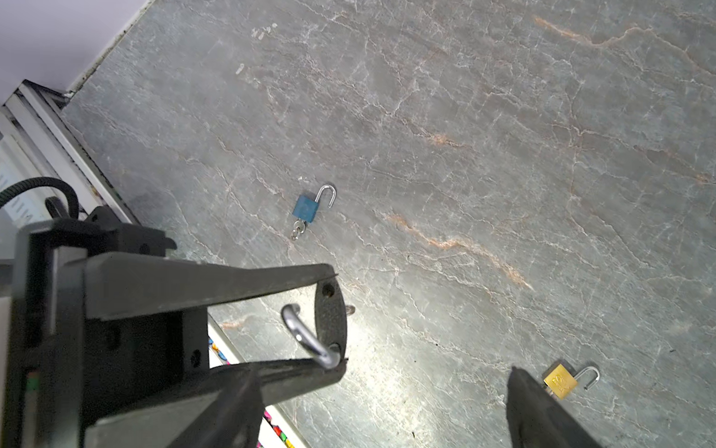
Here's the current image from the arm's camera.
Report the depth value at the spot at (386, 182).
Around 36.3 cm.
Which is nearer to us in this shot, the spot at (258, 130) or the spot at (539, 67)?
The spot at (539, 67).
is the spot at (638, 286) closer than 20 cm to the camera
Nope.
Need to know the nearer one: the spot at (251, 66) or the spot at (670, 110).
The spot at (670, 110).
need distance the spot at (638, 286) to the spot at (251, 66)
Around 50.9 cm.
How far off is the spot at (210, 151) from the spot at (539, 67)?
Around 41.3 cm.
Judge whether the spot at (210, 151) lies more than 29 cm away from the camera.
Yep.
